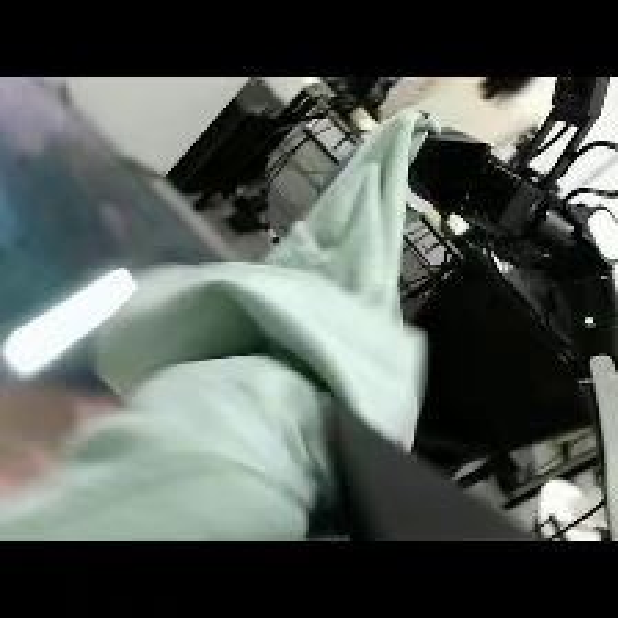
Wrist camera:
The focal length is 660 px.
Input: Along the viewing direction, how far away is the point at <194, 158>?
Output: 2.89m
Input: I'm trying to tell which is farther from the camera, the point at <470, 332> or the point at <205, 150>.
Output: The point at <205, 150>
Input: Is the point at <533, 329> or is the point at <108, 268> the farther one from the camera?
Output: The point at <533, 329>
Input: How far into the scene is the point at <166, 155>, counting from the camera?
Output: 2.84m
